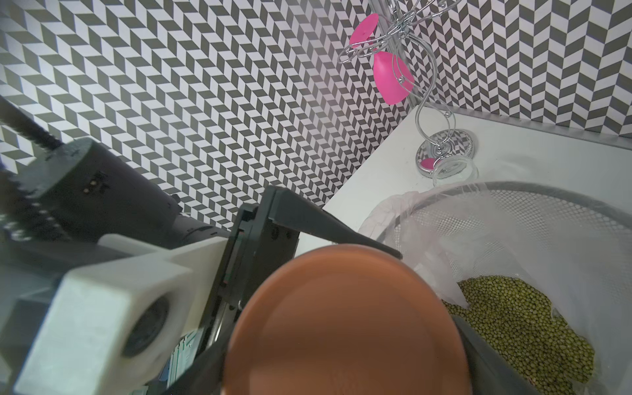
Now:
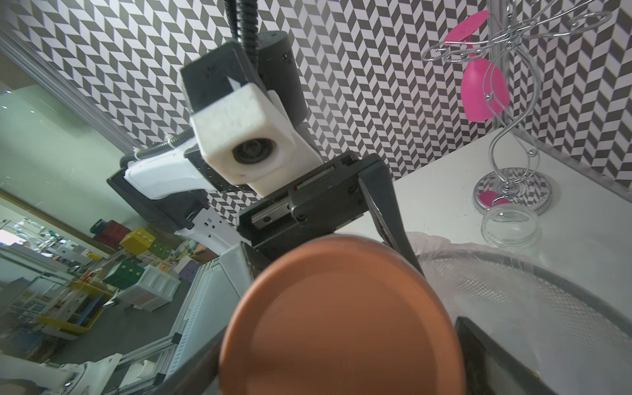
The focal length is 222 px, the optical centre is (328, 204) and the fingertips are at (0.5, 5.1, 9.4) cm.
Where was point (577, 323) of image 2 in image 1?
[528, 211]
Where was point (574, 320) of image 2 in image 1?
[525, 210]
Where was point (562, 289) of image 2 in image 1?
[509, 190]
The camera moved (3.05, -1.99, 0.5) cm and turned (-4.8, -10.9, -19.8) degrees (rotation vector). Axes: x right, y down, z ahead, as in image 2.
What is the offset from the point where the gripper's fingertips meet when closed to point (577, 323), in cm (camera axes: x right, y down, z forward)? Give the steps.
In image 1: (528, 211)
Lens distortion: small, but non-square pixels can throw off triangulation
Estimated depth ≈ 16.1 cm
Right of the camera ≈ 18.2 cm
Down from the camera ≈ 8.0 cm
From the fingertips = (right, down, depth) - fingertips = (18.2, 8.0, 16.1) - (0.5, 5.1, 9.4) = (17.7, 2.9, 6.7) cm
If I closed now, would that point be between the fingertips? no
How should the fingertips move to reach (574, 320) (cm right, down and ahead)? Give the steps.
In image 1: (525, 210)
Lens distortion: small, but non-square pixels can throw off triangulation
Estimated depth ≈ 16.2 cm
Right of the camera ≈ 18.1 cm
Down from the camera ≈ 7.9 cm
From the fingertips = (right, down, depth) - fingertips = (18.1, 7.9, 16.2) - (0.5, 5.1, 9.4) = (17.6, 2.8, 6.8) cm
If I closed now, would that point be between the fingertips? no
